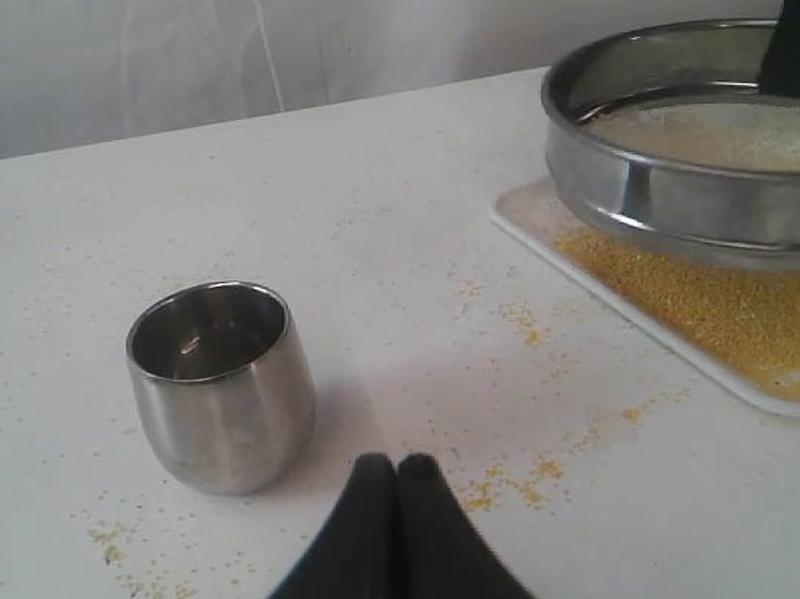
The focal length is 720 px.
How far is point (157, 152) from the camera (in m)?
0.63
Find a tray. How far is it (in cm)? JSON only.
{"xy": [636, 297], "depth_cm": 41.2}
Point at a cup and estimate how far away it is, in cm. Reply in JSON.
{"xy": [220, 380], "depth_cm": 26.3}
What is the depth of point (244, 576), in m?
0.28
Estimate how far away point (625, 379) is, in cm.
35.7
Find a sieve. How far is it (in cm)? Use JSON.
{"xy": [710, 195], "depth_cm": 31.6}
